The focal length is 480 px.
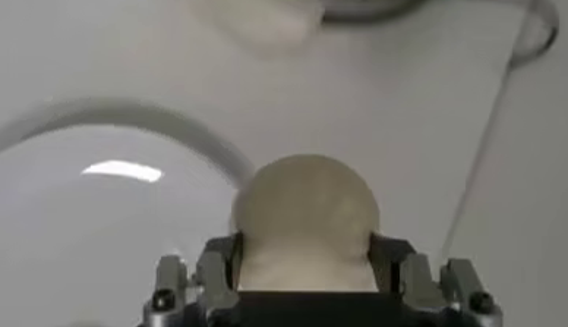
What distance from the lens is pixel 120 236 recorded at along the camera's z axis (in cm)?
43.9

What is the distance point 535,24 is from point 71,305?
569mm

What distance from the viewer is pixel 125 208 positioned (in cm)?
43.6

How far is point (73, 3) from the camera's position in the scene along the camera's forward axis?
0.413 metres

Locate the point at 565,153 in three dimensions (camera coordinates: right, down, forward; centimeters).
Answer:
(31.9, -1.2, 53.9)

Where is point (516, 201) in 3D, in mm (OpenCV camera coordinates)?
(249, 40, 516)

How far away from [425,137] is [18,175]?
1.299 ft

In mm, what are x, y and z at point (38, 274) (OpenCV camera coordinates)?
(-214, 97, 424)

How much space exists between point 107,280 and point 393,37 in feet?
1.209

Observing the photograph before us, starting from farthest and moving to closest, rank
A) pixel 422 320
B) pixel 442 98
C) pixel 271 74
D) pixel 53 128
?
1. pixel 442 98
2. pixel 271 74
3. pixel 53 128
4. pixel 422 320

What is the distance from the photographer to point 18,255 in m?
0.416

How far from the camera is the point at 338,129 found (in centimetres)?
49.2

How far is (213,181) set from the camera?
451 millimetres

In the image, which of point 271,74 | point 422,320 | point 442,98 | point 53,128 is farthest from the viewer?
point 442,98

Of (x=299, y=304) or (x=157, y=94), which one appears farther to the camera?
(x=157, y=94)

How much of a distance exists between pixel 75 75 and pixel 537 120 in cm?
48.2

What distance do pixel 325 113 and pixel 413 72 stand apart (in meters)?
0.109

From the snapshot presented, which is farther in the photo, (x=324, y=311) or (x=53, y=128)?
(x=53, y=128)

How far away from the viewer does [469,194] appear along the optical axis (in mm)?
538

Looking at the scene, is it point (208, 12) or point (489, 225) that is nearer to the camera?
point (208, 12)

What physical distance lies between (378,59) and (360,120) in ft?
0.220

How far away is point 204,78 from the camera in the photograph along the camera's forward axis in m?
0.450

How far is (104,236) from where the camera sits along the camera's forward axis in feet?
1.428
